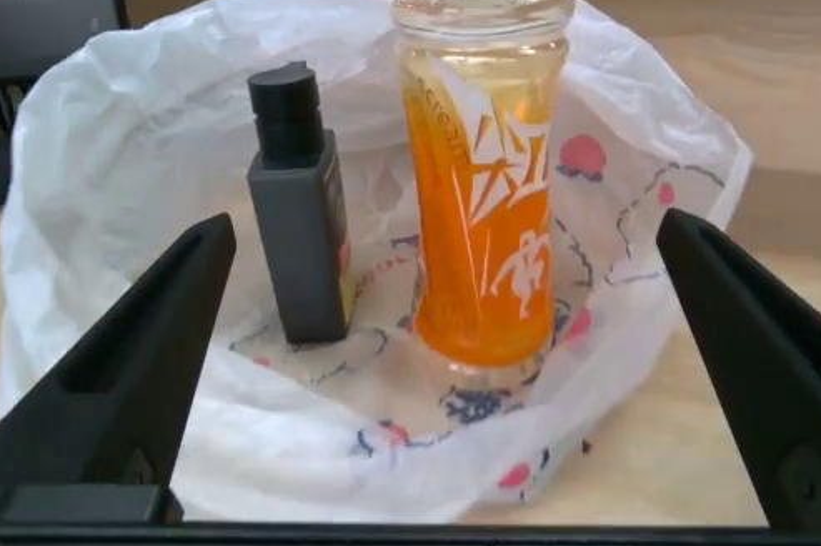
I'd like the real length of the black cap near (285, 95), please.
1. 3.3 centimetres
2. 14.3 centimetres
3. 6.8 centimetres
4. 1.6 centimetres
1
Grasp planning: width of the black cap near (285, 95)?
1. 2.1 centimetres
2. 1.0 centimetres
1
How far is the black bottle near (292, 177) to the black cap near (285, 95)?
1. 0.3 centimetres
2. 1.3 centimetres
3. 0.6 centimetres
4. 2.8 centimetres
4
